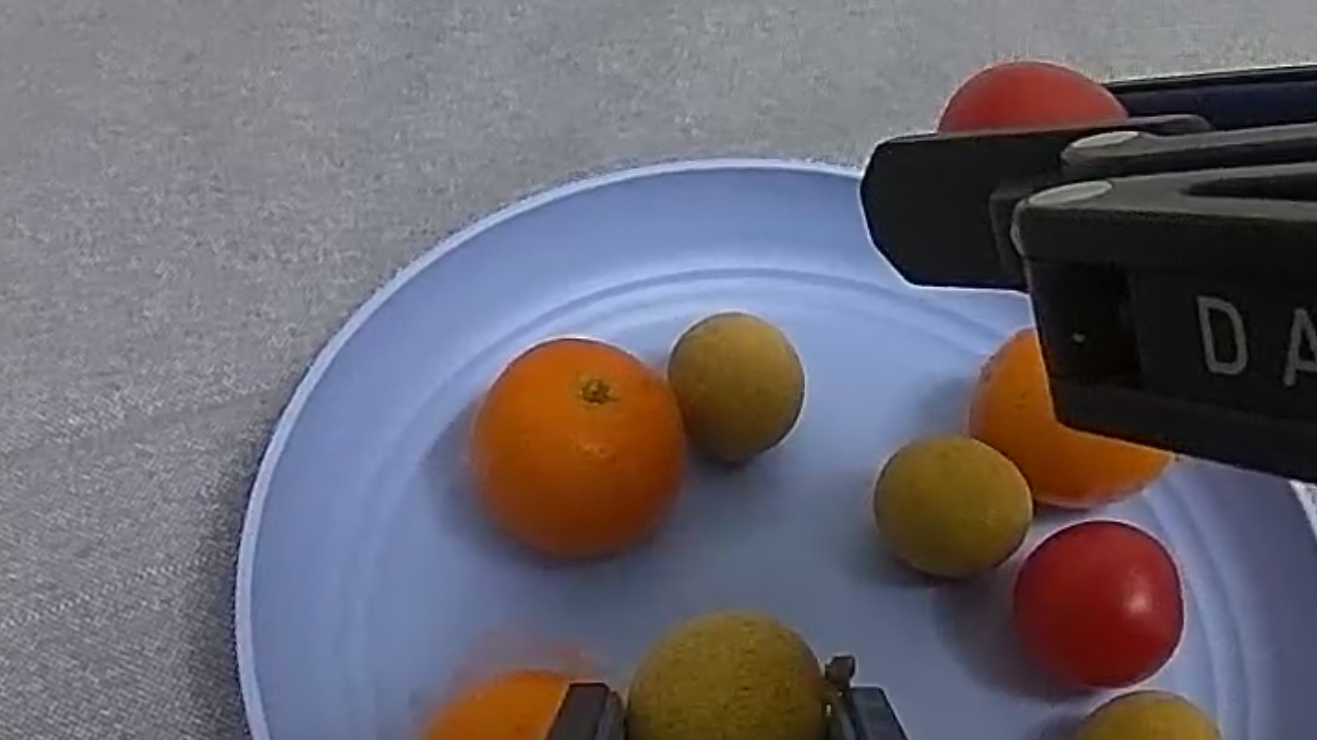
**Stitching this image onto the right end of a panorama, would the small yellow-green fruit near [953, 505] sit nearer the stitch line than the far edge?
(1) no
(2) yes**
1

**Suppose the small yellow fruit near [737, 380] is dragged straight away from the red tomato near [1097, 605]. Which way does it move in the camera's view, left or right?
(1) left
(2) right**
1

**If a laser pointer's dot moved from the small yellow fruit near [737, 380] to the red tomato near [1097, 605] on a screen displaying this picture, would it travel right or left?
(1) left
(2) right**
2

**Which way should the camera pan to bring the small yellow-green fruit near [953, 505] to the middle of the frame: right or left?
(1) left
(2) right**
2

